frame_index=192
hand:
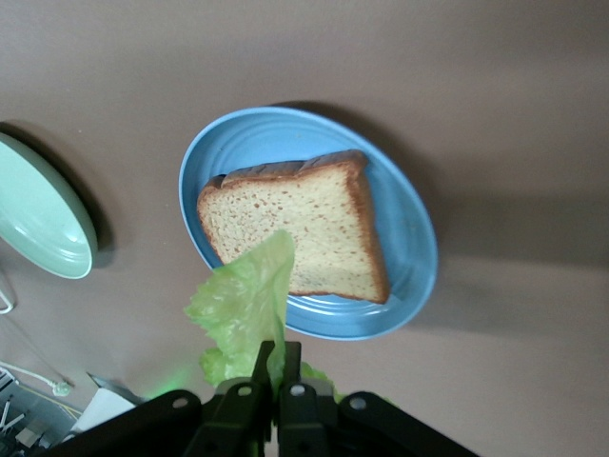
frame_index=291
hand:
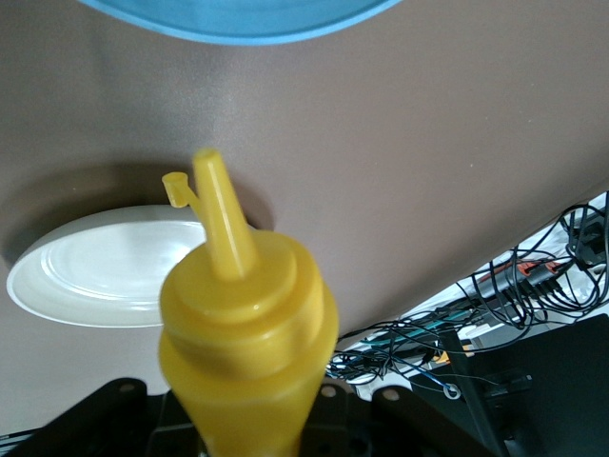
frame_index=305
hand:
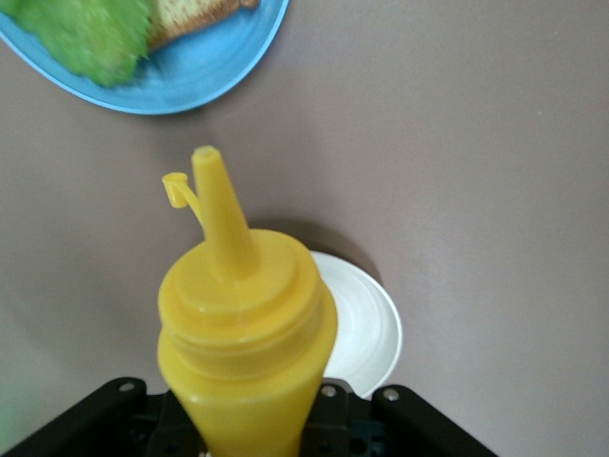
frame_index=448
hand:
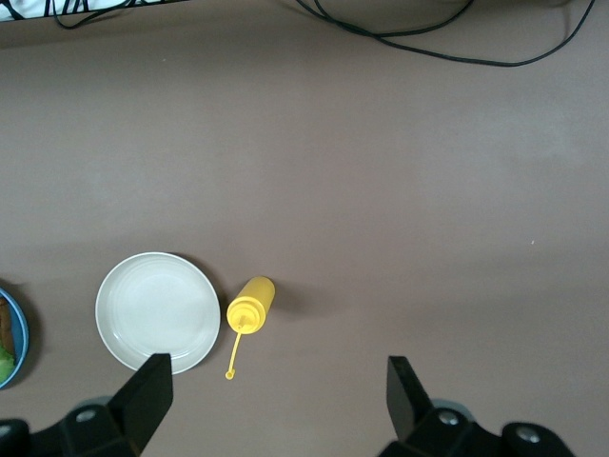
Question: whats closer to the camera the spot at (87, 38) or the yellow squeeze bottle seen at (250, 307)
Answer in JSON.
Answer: {"result": "yellow squeeze bottle seen at (250, 307)"}

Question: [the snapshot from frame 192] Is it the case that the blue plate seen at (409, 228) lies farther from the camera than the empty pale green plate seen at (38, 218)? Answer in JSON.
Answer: {"result": false}

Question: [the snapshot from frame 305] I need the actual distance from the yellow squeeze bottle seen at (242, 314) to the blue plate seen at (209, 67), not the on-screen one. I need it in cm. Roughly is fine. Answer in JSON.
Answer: {"result_cm": 20}

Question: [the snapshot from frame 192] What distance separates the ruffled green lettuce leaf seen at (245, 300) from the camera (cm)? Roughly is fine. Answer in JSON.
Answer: {"result_cm": 15}

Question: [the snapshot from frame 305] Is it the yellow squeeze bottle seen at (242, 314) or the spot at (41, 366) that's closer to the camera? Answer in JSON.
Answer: {"result": "yellow squeeze bottle seen at (242, 314)"}

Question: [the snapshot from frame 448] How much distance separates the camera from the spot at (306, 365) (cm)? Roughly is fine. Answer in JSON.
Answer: {"result_cm": 60}

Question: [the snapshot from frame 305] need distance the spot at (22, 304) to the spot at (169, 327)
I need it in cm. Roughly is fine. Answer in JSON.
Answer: {"result_cm": 35}

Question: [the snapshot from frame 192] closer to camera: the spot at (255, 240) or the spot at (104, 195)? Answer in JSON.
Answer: {"result": "spot at (255, 240)"}

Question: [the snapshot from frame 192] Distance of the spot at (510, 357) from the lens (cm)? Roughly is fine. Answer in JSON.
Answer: {"result_cm": 28}

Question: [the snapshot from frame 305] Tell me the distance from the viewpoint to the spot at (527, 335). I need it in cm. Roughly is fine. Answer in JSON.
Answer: {"result_cm": 38}

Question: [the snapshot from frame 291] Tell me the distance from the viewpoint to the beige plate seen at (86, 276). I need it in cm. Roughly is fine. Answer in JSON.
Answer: {"result_cm": 30}

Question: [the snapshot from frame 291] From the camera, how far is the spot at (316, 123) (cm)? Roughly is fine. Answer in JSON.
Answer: {"result_cm": 22}

